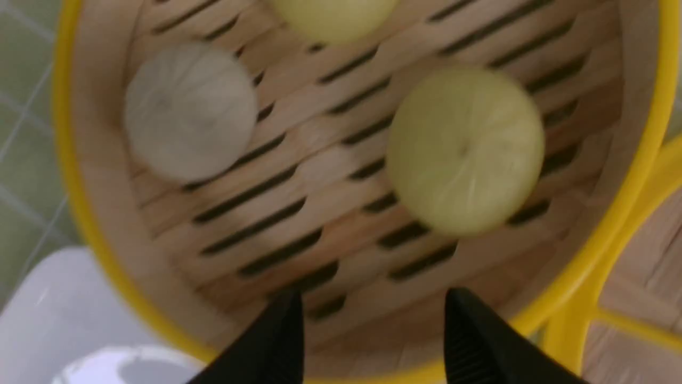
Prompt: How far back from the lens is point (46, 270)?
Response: Approximately 9 inches

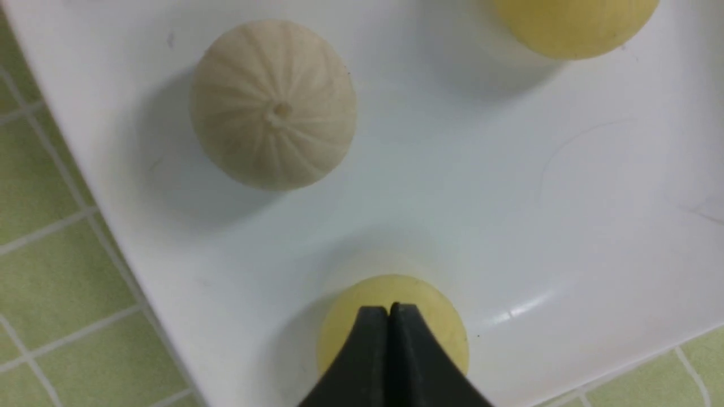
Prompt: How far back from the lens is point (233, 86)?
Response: Approximately 6 inches

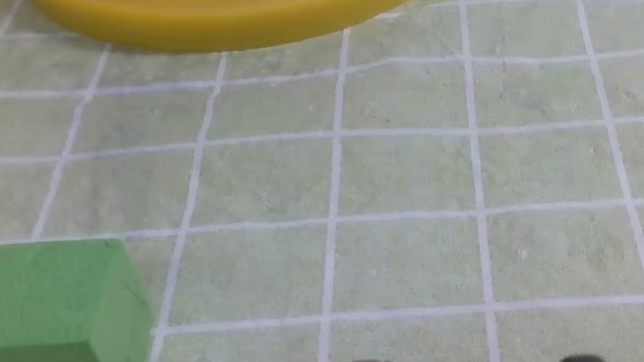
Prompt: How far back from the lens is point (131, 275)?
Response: Approximately 10 inches

